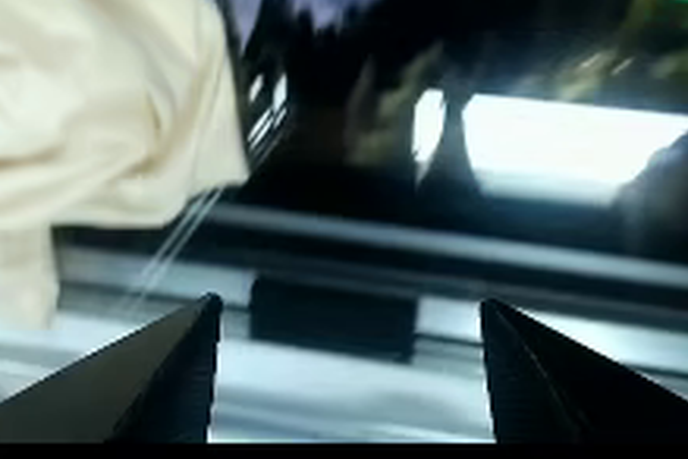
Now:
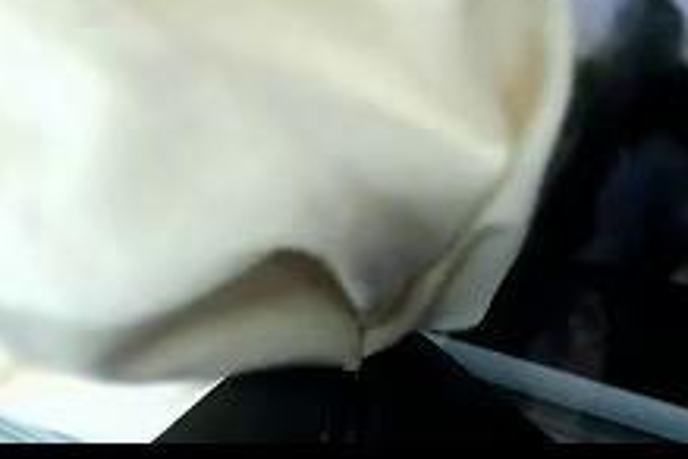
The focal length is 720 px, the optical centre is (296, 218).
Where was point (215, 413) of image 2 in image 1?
on the gripper
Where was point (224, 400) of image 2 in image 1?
on the gripper
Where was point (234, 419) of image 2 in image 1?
on the gripper
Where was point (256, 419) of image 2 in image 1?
on the gripper
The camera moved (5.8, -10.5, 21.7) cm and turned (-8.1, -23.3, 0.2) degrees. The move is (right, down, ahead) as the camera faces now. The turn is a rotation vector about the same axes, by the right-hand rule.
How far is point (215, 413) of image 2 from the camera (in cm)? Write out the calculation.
In image 1: it moves with the camera, so can't triangulate
Estimated depth ≈ 11.0 cm
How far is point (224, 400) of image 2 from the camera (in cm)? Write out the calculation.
In image 1: it moves with the camera, so can't triangulate
Estimated depth ≈ 11.5 cm
